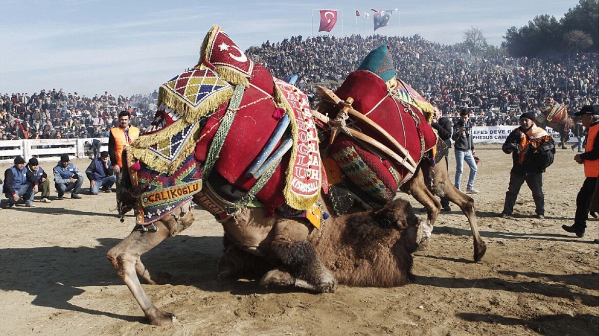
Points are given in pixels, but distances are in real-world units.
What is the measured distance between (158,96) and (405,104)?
2624 mm

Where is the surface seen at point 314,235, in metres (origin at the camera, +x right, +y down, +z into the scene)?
(0.13, 0.62, 4.48)

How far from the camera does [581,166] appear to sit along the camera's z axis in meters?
14.8

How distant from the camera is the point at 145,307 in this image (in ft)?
12.4

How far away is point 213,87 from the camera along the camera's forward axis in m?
3.89

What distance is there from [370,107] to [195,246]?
9.82ft

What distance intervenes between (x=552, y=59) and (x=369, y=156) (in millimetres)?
56112

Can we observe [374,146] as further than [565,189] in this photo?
No

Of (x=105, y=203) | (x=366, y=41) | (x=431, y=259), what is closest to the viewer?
(x=431, y=259)

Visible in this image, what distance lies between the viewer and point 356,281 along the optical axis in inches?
176

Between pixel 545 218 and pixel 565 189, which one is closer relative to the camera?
pixel 545 218

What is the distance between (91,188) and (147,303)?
28.3ft

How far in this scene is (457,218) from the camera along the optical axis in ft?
26.2

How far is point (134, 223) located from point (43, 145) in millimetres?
12812

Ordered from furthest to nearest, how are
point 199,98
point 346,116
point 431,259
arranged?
point 431,259, point 346,116, point 199,98

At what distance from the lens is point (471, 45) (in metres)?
76.4

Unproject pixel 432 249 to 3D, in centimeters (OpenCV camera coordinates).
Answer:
(162, 99, 605)

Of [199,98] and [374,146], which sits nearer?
[199,98]

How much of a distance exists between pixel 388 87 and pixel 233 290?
270 cm

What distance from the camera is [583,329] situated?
12.1ft

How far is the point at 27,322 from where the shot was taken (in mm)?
3887

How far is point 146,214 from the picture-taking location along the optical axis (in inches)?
149

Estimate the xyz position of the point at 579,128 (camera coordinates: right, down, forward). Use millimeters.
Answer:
(12240, -1739, 21656)
